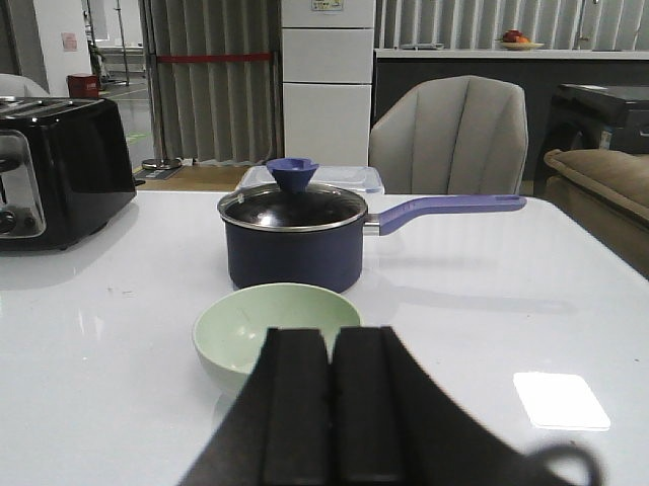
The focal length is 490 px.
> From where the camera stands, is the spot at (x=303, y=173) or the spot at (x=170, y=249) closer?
the spot at (x=303, y=173)
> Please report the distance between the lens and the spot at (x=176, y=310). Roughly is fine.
about 54 cm
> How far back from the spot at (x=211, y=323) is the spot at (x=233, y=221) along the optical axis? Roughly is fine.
about 8 cm
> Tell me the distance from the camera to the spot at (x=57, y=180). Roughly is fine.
about 61 cm
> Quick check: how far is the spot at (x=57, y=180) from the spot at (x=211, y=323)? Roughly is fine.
about 32 cm
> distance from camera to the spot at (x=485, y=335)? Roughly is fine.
about 47 cm
